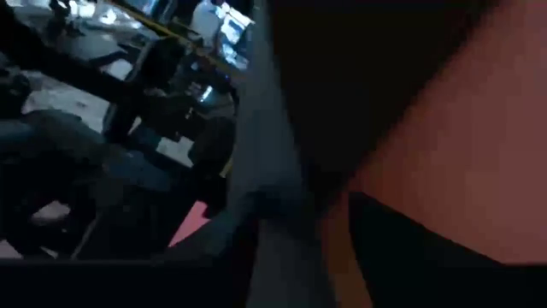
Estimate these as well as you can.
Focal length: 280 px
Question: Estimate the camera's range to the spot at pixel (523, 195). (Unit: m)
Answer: about 0.104 metres

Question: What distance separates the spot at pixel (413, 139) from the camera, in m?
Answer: about 0.159 metres

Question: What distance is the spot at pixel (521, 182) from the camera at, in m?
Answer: about 0.107 metres

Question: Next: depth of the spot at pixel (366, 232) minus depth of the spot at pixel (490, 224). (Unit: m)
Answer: about -0.022 metres

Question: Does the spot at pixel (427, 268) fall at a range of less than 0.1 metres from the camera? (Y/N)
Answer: Y

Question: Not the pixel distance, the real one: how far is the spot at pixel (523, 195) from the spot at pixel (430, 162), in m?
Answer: about 0.043 metres

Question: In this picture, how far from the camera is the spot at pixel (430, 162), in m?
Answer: about 0.143 metres

